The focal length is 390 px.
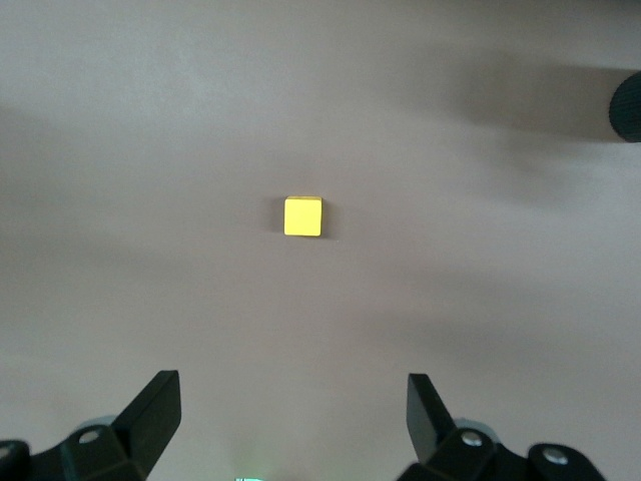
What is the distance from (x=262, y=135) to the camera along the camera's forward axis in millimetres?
559

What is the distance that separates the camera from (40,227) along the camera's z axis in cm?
59.8

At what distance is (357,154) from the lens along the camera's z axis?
22.11 inches

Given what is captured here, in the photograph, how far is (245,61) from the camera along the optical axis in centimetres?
53.9

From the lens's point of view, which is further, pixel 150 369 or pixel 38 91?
pixel 150 369

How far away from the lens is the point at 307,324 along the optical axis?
0.619 metres

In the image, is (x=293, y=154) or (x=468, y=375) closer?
(x=293, y=154)

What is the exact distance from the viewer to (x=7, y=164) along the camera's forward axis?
57.8cm

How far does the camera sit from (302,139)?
55.9cm

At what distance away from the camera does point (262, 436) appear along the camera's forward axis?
66.6 centimetres

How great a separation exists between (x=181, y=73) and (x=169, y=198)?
180 mm

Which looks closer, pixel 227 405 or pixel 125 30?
pixel 125 30

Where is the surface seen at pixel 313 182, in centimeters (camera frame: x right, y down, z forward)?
(-1.3, -8.7, 57.2)

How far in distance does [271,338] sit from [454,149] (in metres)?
0.402

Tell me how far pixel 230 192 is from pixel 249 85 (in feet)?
0.508

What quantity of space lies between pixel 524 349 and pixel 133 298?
631mm

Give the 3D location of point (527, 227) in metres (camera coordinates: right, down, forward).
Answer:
(0.305, -0.021, 0.576)
